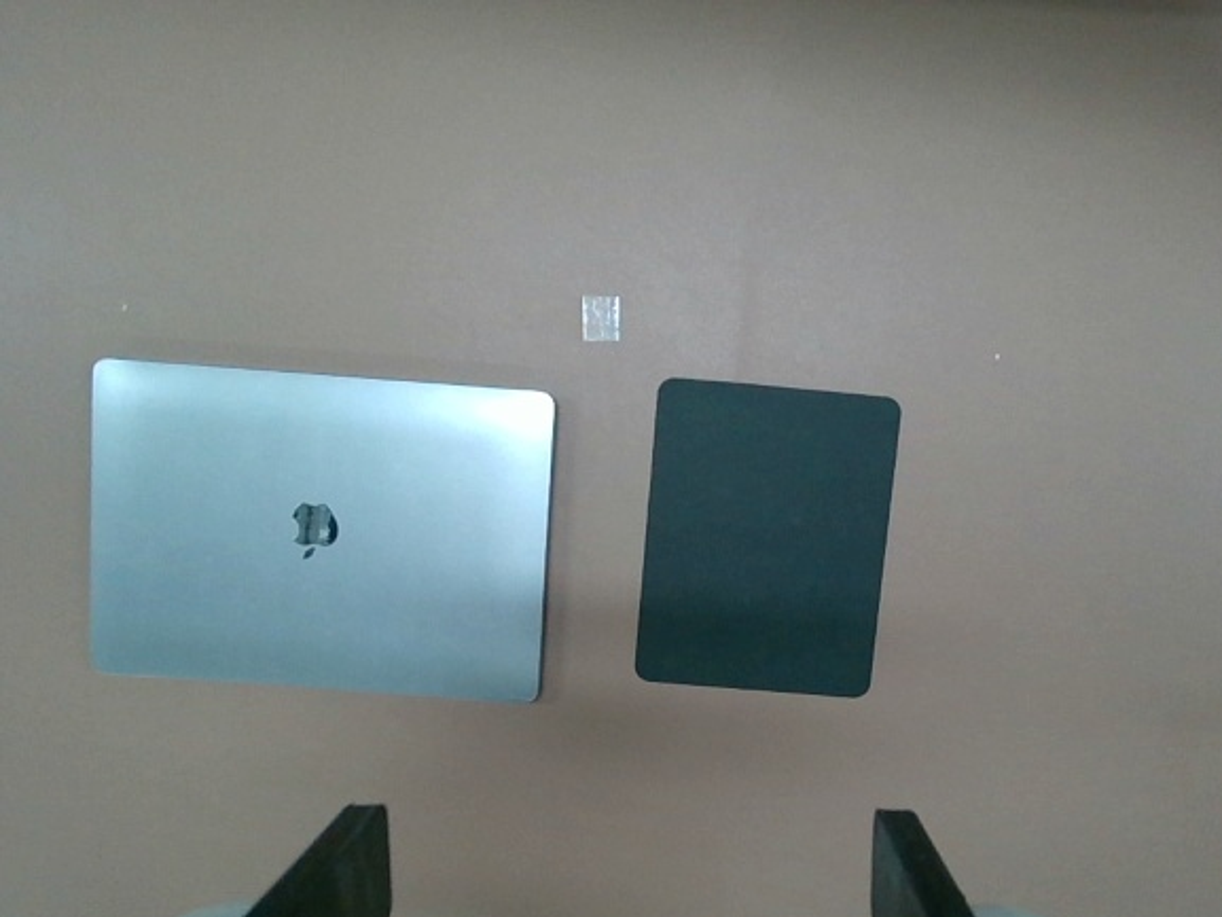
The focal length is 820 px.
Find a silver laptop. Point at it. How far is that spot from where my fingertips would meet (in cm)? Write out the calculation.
Where the fingertips would meet: at (632, 827), depth ≈ 16.4 cm
Silver laptop: at (299, 528), depth ≈ 54.4 cm
Ahead = object depth - fingertip depth = 54.4 - 16.4 = 38.0 cm
Right of the fingertips ≈ -24.6 cm
Down from the fingertips ≈ -5.5 cm
Straight-line distance = sqrt(ahead^2 + right^2 + down^2) = sqrt(38.0^2 + (-24.6)^2 + (-5.5)^2) = 45.6 cm
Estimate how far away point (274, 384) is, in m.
0.534
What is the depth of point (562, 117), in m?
0.529
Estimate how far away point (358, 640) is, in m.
0.552
